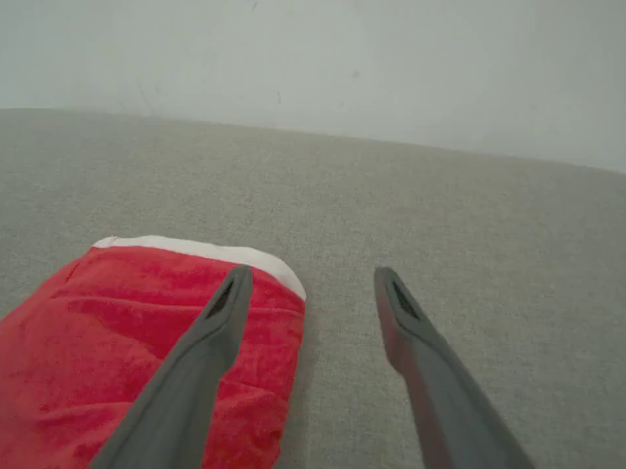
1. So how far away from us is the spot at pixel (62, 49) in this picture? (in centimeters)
I'd say 57.9 cm.
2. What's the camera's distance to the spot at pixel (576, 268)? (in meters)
The camera is 0.245 m from the spot at pixel (576, 268).
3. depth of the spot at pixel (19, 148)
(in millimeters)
Depth: 381 mm.
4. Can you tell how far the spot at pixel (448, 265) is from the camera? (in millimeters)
Looks like 244 mm.
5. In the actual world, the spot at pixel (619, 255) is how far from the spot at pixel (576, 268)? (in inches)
Just about 2.1 in.
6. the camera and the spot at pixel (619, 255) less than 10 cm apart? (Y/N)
N.
